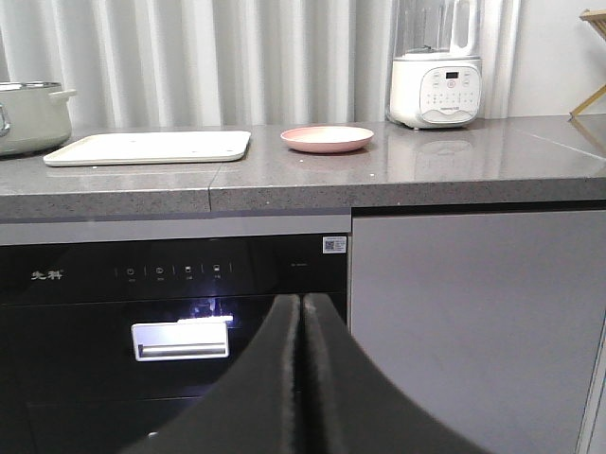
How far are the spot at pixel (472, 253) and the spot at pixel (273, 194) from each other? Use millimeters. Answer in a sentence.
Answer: The distance separating the spot at pixel (472, 253) and the spot at pixel (273, 194) is roughly 353 mm.
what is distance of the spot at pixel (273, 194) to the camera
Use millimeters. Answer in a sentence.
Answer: Looking through the camera, the spot at pixel (273, 194) is about 740 mm away.
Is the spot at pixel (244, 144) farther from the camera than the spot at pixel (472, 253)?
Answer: yes
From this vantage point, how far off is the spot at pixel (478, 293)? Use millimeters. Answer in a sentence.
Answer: The spot at pixel (478, 293) lies at roughly 826 mm from the camera.
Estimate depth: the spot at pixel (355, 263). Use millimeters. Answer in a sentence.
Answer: Along the camera's viewing axis, the spot at pixel (355, 263) is 798 mm out.
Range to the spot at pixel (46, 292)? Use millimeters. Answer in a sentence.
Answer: Seen from the camera, the spot at pixel (46, 292) lies at a depth of 797 mm.
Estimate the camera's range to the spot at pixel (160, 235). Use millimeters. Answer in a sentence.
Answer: From the lens, the spot at pixel (160, 235) is about 767 mm away.
